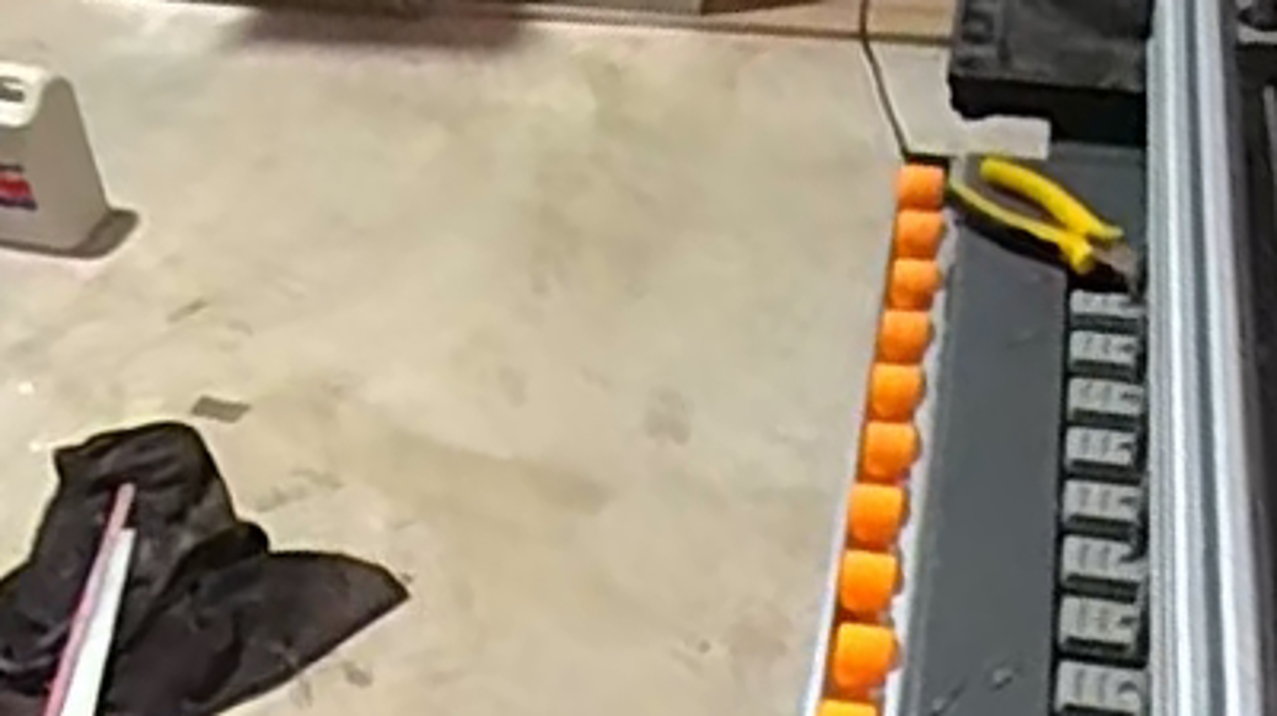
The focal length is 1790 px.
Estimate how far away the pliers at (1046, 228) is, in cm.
101.4
